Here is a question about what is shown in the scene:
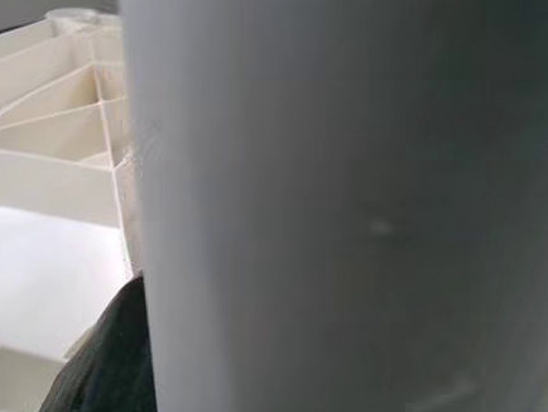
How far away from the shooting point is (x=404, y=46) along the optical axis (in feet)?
0.150

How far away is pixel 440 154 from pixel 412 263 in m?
0.011

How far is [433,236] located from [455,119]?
1.2cm

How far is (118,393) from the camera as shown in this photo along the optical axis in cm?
5.9

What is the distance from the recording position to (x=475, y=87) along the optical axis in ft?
0.153

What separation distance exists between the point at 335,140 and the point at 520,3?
0.76 inches

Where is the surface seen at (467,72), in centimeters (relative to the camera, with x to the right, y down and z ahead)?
(1.7, -1.2, 4.6)

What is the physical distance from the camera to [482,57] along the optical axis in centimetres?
4.6

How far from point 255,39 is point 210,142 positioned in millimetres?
12

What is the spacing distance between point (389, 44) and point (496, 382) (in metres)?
0.040

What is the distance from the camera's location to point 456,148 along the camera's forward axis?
48mm

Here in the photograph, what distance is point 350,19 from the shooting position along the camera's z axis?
0.151 ft

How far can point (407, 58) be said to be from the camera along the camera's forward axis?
0.046m

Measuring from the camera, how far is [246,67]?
0.052m

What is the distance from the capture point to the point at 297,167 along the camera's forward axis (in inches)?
2.01

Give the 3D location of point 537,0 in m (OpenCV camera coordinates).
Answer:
(0.022, -0.017, 0.045)

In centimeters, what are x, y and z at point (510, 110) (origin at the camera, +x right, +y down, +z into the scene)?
(2.2, -0.9, 4.8)
